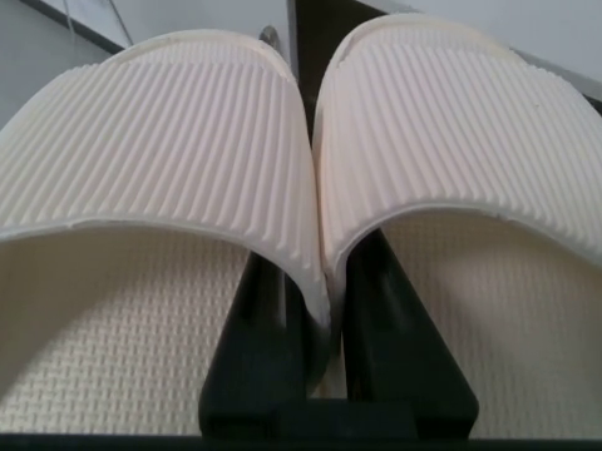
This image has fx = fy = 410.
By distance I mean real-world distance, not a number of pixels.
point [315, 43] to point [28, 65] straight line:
5 feet.
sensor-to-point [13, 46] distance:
5 feet.
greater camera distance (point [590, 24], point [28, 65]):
Point [28, 65].
